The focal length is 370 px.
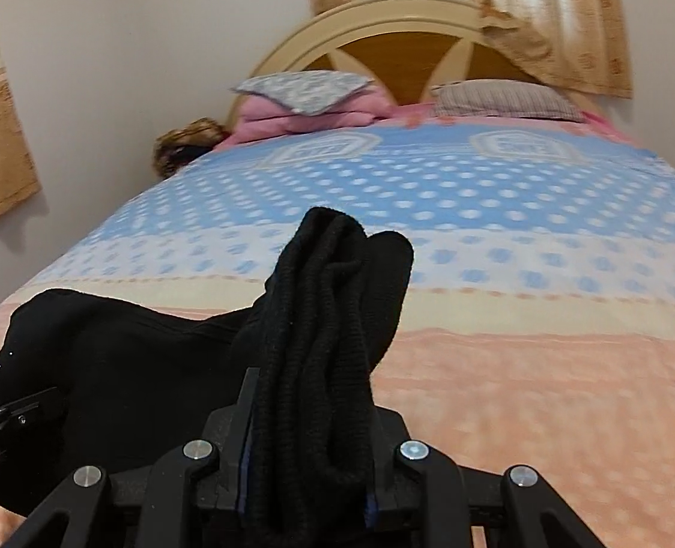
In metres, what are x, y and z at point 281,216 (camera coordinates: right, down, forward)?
(-0.101, -0.106, 0.671)

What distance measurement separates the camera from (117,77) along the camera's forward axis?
1.655 meters

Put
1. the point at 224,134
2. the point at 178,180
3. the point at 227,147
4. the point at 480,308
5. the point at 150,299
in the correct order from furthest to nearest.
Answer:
the point at 224,134, the point at 227,147, the point at 178,180, the point at 150,299, the point at 480,308

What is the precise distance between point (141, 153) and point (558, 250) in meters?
2.176

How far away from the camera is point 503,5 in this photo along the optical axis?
1.332 m

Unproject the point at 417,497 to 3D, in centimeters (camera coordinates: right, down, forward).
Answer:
(1.7, 4.5, 6.5)

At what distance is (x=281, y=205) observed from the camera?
28.56 inches

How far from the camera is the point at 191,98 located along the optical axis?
1949 mm

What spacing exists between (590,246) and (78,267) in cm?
93.9

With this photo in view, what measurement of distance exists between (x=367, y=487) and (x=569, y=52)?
81.22 inches

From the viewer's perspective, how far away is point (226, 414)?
0.088 meters

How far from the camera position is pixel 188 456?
69 millimetres

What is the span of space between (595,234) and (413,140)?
27.02 inches

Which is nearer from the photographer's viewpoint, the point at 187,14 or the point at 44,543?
the point at 44,543

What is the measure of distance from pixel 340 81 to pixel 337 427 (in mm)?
1522

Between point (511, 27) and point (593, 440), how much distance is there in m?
1.848

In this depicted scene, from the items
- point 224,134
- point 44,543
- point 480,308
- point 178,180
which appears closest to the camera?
point 44,543

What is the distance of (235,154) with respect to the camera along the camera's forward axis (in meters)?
1.240

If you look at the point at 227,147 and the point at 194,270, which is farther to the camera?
the point at 227,147

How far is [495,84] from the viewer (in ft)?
4.532

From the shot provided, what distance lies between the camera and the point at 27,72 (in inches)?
42.82

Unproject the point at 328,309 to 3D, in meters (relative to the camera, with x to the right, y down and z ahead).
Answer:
(-0.002, 0.010, 0.107)
